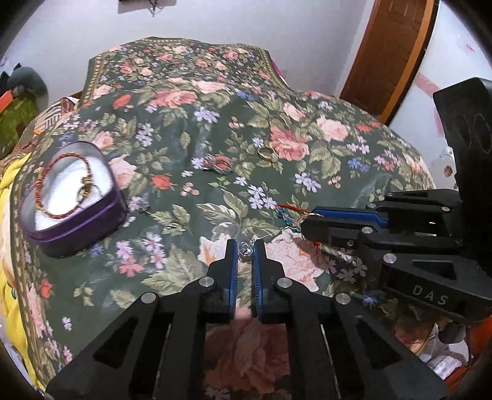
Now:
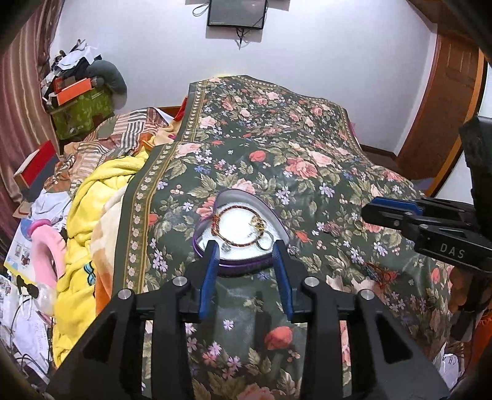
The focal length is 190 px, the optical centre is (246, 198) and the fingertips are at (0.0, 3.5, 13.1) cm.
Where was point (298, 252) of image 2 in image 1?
[147, 206]
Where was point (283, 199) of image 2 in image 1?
[144, 140]
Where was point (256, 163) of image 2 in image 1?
[119, 109]
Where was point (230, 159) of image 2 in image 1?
[96, 116]
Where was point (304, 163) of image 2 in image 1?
[180, 93]
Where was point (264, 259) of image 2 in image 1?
[81, 223]
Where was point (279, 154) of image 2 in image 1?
[147, 91]
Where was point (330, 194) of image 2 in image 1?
[212, 118]
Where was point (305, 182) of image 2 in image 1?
[172, 112]
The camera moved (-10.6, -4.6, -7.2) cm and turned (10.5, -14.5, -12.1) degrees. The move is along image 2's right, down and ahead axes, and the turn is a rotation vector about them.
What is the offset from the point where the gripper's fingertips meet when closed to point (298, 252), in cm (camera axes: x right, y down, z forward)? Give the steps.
Match in image 1: (147, 206)
Lens distortion: too large to triangulate
Estimated depth ≈ 21.8 cm
Right of the camera ≈ 6.3 cm
Down from the camera ≈ 6.6 cm
From the fingertips = (right, down, depth) - fingertips = (6.3, 6.6, 21.8) - (0.0, 3.5, 13.1) = (6.3, 3.1, 8.7) cm
Would the fingertips close on that exact spot? no
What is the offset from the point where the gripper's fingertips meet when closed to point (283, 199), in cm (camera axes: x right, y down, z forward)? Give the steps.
Match in image 1: (144, 140)
Lens distortion: too large to triangulate
Estimated depth ≈ 28.1 cm
Right of the camera = (x - centre x) × depth / focal length = (283 - 246) × 28.1 / 190 = 5.5 cm
Down from the camera = (y - centre y) × depth / focal length = (199 - 198) × 28.1 / 190 = 0.1 cm
From the fingertips = (right, down, depth) - fingertips = (5.5, 0.1, 28.1) - (0.0, 3.5, 13.1) = (5.5, -3.4, 15.0) cm
Would the fingertips close on that exact spot? no
